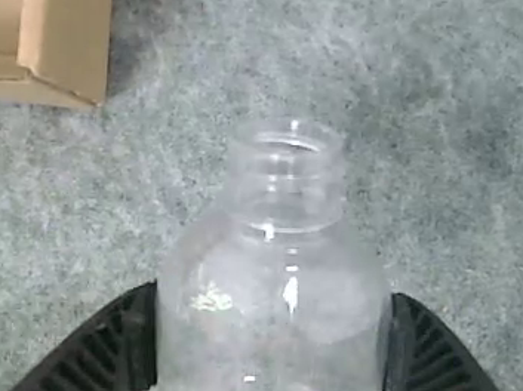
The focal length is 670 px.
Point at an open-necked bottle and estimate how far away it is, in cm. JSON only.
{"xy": [274, 293], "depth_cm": 13.0}
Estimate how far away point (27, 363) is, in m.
0.197
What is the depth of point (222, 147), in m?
0.193
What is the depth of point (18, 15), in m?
0.192
